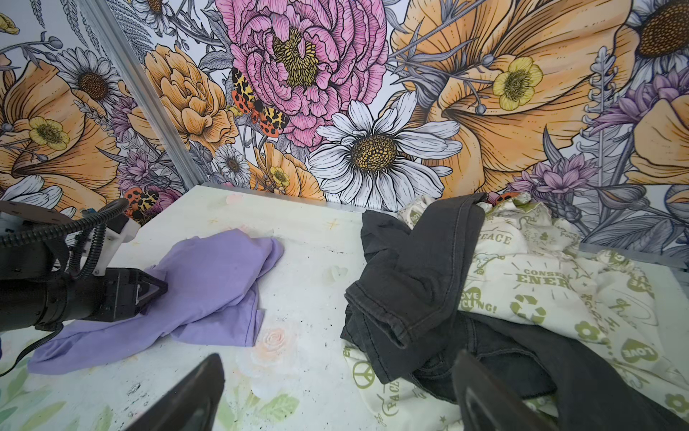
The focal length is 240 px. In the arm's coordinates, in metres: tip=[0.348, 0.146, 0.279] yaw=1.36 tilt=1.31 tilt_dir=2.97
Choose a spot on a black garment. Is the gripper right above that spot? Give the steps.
Black garment: at (420, 268)
Going straight down, the gripper lands: below the picture
Offset right in the picture ≈ 0.096 m
Offset up in the picture ≈ 0.177 m
Picture right, in the arm's axes = (cos(yaw), sin(yaw)) = (cos(1.36), sin(1.36)) = (0.209, 0.978)
Picture up, in the arm's axes = (-sin(yaw), cos(yaw)) = (-0.978, 0.209)
Move = offset right × picture right + offset up × picture up = 0.096 × (0.209, 0.978) + 0.177 × (-0.978, 0.209) = (-0.153, 0.131) m
Goal = tip + move = (0.348, 0.146) + (-0.153, 0.131) = (0.195, 0.277) m
Distance to move = √((-0.153)² + 0.131²) = 0.201 m
Lined up (within 0.02 m)? 0.201 ≥ 0.02, so no
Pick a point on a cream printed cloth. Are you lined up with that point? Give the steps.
Cream printed cloth: at (530, 275)
Going straight down, the gripper lands: below the picture
Offset right in the picture ≈ 0.209 m
Offset up in the picture ≈ 0.136 m
Picture right, in the arm's axes = (cos(yaw), sin(yaw)) = (cos(1.36), sin(1.36)) = (0.209, 0.978)
Picture up, in the arm's axes = (-sin(yaw), cos(yaw)) = (-0.978, 0.209)
Move = offset right × picture right + offset up × picture up = 0.209 × (0.209, 0.978) + 0.136 × (-0.978, 0.209) = (-0.089, 0.233) m
Goal = tip + move = (0.348, 0.146) + (-0.089, 0.233) = (0.259, 0.379) m
Distance to move = √((-0.089)² + 0.233²) = 0.249 m
Lined up (within 0.02 m)? 0.249 ≥ 0.02, so no
